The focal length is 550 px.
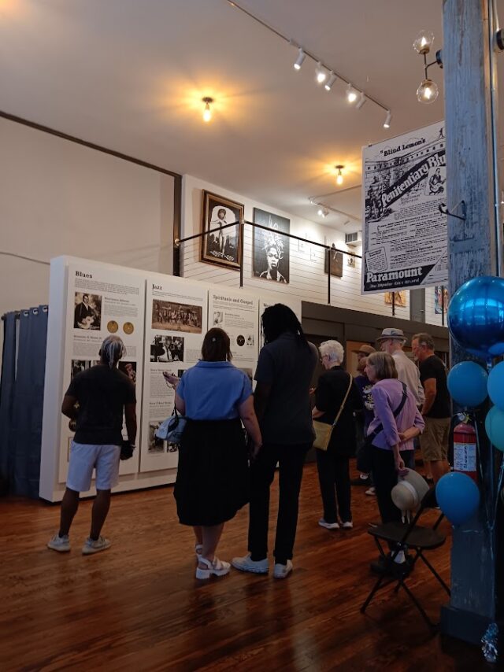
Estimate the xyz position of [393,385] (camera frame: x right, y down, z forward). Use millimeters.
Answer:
(989, 344, 3873)

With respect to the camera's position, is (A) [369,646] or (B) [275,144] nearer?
(A) [369,646]

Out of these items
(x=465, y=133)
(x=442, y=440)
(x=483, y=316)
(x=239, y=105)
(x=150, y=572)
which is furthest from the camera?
(x=239, y=105)

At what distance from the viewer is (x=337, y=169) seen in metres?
9.08

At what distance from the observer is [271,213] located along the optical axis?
1075cm

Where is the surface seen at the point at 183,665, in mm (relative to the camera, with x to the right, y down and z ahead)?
(-302, 1447, 2430)

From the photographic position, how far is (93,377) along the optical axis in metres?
3.99

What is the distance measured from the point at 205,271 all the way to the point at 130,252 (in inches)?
56.7

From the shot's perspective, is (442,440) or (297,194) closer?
(442,440)

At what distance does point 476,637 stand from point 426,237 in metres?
2.46

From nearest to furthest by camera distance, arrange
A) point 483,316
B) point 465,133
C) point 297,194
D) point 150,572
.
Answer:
point 483,316 < point 465,133 < point 150,572 < point 297,194

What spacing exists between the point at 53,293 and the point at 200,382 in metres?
3.05

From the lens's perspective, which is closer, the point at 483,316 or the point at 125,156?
the point at 483,316

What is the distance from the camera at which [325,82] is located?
646 cm

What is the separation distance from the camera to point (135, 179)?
8562 mm

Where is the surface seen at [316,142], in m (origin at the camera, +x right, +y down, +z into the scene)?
(0.95, -2.83, 8.10)

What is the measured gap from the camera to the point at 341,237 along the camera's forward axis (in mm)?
12531

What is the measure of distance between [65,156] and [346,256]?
6740mm

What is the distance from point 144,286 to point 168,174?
3.32m

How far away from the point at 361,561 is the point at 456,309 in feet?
7.20

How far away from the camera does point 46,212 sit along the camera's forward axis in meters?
7.42

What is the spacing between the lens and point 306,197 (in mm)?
10391

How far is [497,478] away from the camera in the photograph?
8.86 feet
